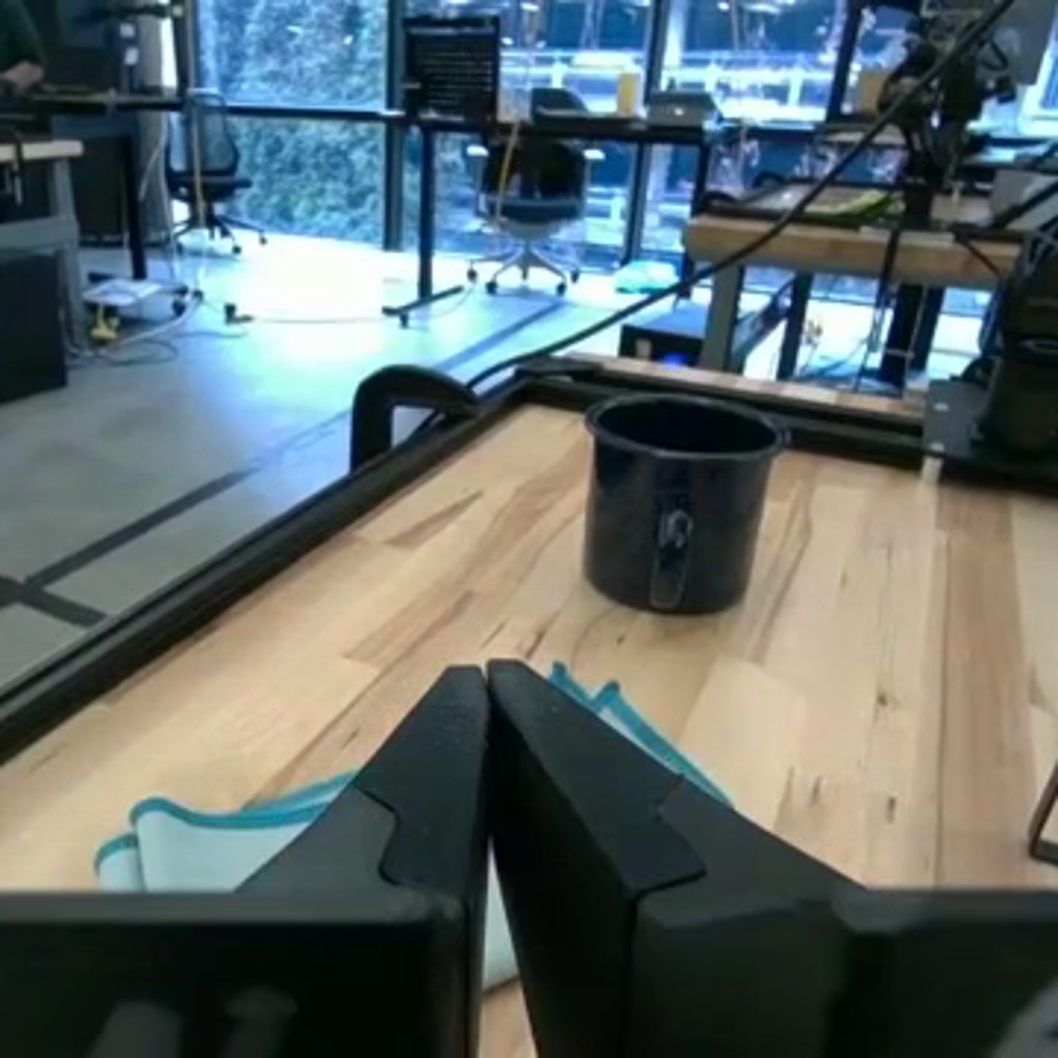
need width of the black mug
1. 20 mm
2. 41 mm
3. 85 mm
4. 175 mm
3
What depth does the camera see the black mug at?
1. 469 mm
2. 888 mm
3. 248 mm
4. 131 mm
1
